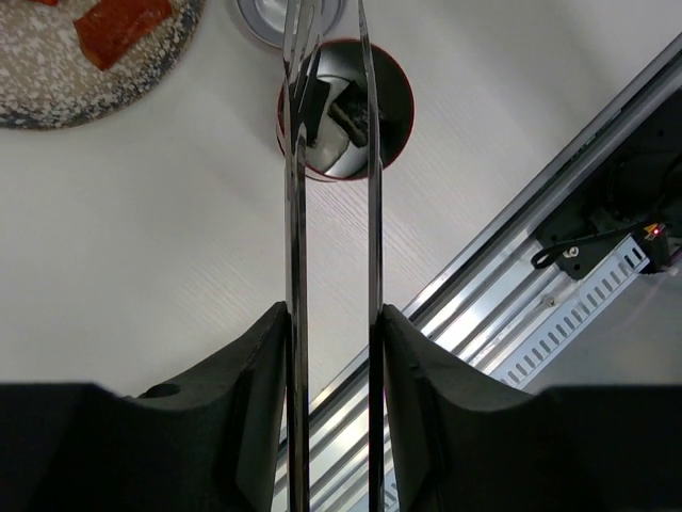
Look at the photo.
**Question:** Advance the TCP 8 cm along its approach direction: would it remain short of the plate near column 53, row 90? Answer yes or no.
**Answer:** yes

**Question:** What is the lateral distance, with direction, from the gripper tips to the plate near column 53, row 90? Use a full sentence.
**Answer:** The lateral shift required before the jaws line up with the plate near column 53, row 90 is 213 mm left.

